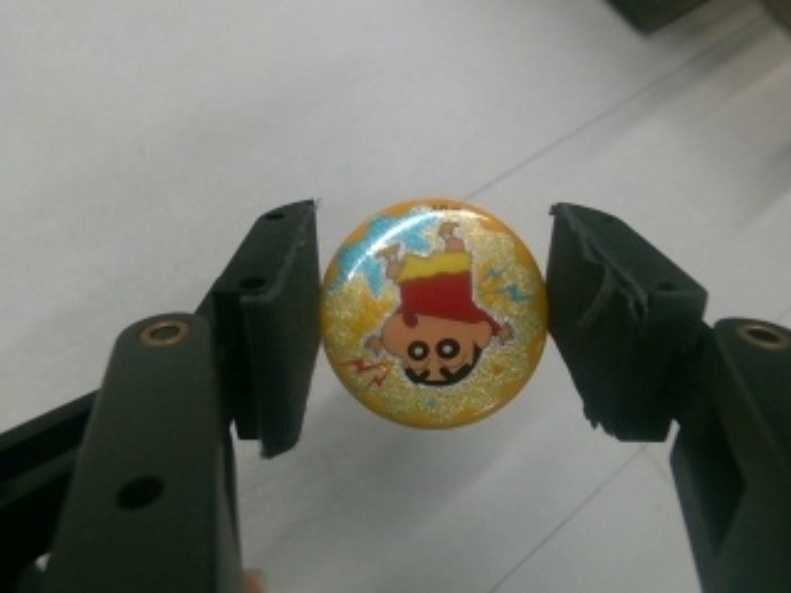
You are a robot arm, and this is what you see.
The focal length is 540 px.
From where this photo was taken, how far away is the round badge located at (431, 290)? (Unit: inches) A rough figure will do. 4 in
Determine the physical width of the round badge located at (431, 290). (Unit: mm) 40 mm
